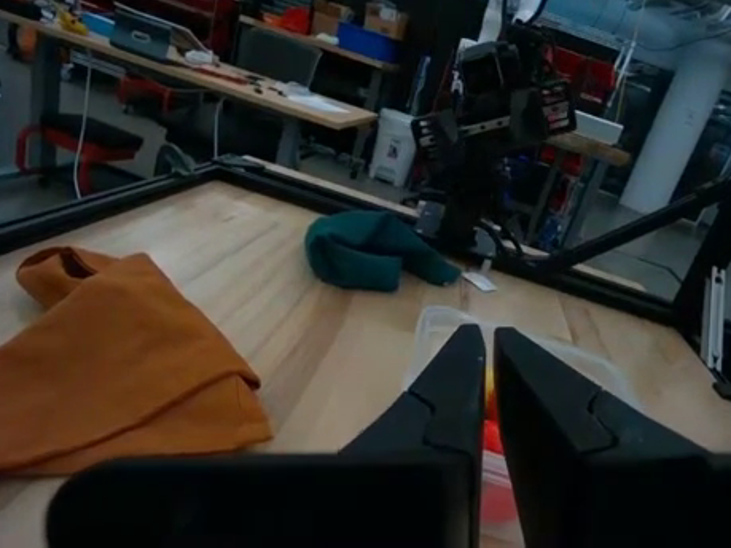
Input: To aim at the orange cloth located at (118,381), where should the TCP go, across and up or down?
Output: 20.5 centimeters to the left and 11.4 centimeters down.
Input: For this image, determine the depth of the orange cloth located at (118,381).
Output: 30.7 centimeters or so.
